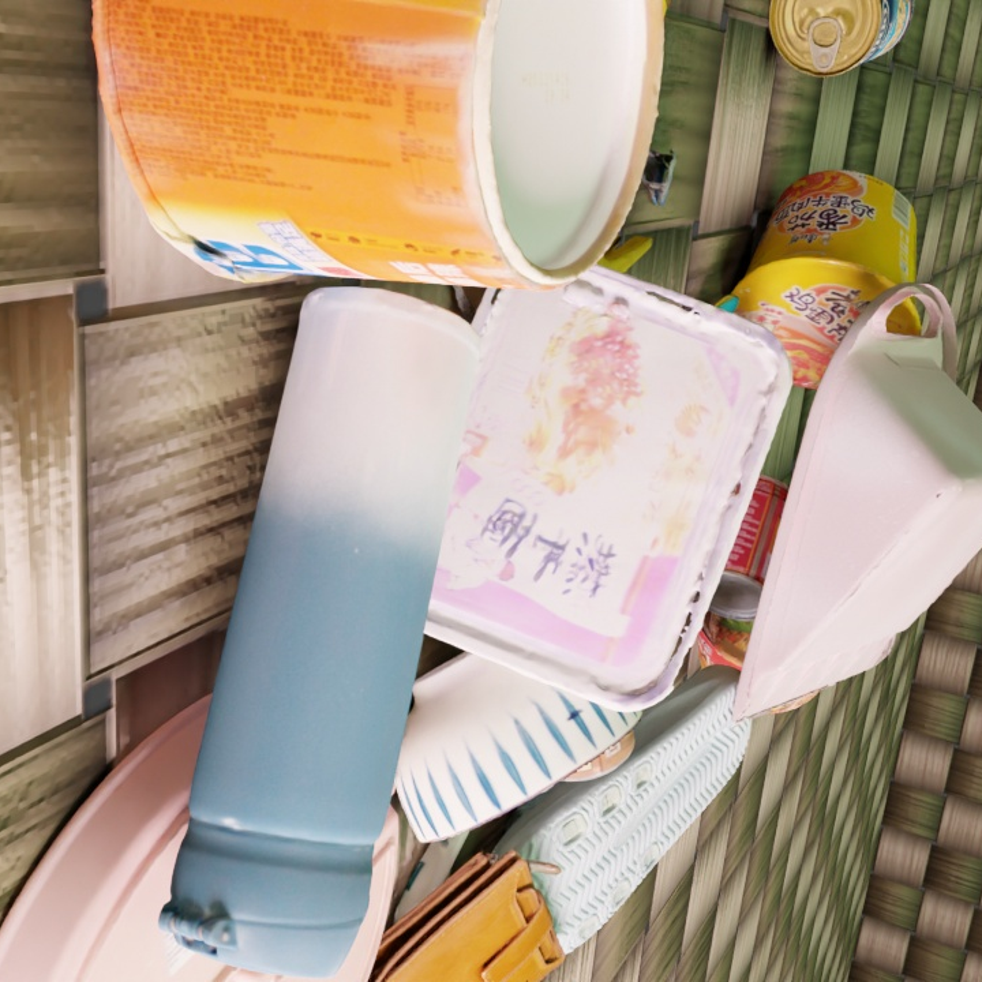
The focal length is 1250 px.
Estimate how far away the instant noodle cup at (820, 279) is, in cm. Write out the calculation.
Edge pixels: (815, 172), (815, 388)
Real size across the view ≈ 15.7 cm
Size in the image = 388 - 172 = 216 px
Depth = focal length × real size / size in the image = 1250 × 15.7 / 216 = 90.9 cm
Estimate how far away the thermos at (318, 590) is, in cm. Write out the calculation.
Edge pixels: (404, 294), (248, 972)
Real size across the view ≈ 23.2 cm
Size in the image = √((404 - 248)² + (972 - 294)²) = 696 px
Depth = focal length × real size / size in the image = 1250 × 23.2 / 696 = 41.7 cm
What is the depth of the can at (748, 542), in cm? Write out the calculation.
Edge pixels: (777, 480), (729, 621)
Real size across the view ≈ 11.0 cm
Size in the image = √((777 - 729)² + (621 - 480)²) = 149 px
Depth = focal length × real size / size in the image = 1250 × 11.0 / 149 = 92.3 cm
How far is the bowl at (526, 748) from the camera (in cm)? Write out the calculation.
Edge pixels: (417, 840), (640, 714)
Real size across the view ≈ 11.8 cm
Size in the image = √((640 - 417)² + (840 - 714)²) = 256 px
Depth = focal length × real size / size in the image = 1250 × 11.8 / 256 = 57.6 cm
